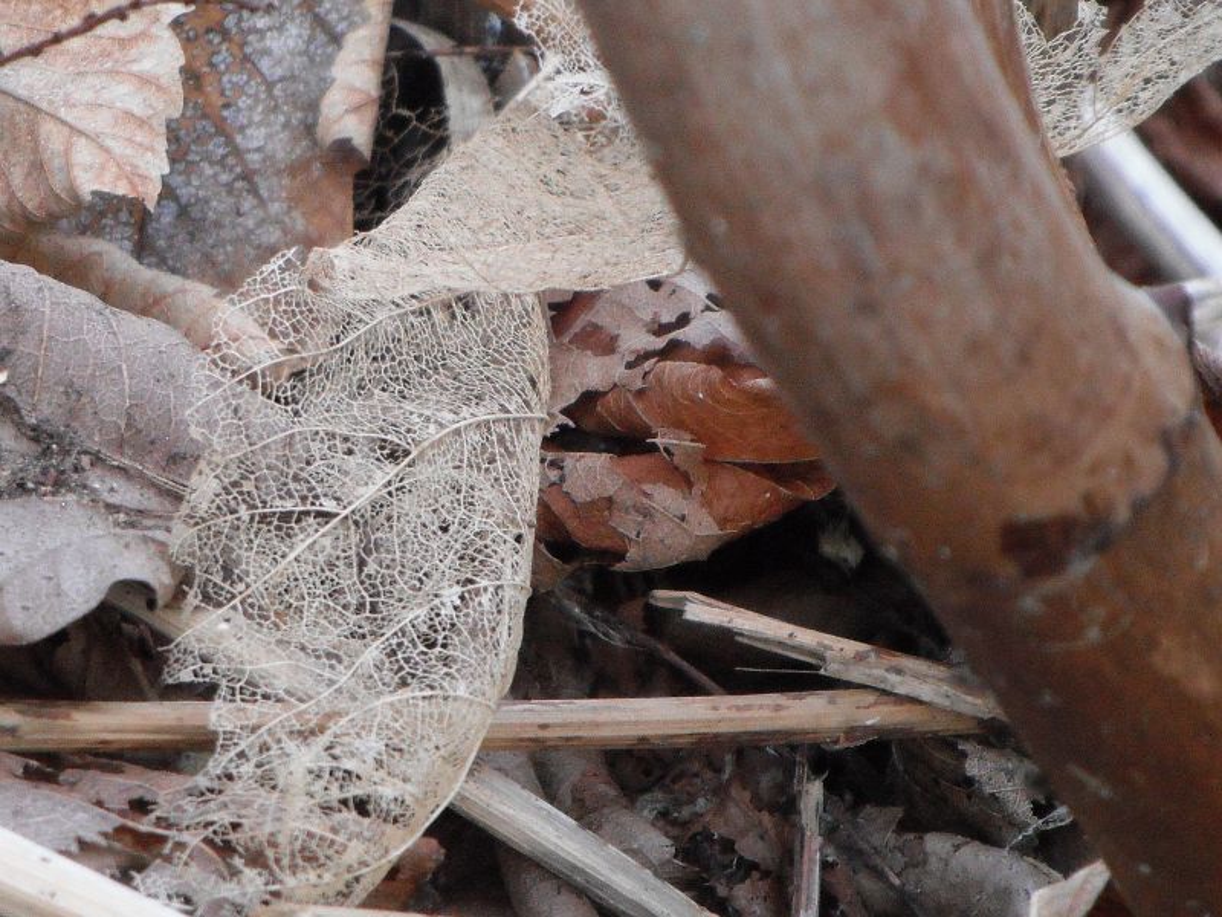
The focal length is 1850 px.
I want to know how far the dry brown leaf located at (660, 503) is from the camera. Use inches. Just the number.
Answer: 9.9
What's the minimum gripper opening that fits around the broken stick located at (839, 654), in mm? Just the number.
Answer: 5
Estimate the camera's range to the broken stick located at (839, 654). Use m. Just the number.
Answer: 0.239
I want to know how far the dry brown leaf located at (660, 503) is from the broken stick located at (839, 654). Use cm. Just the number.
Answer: 3.2
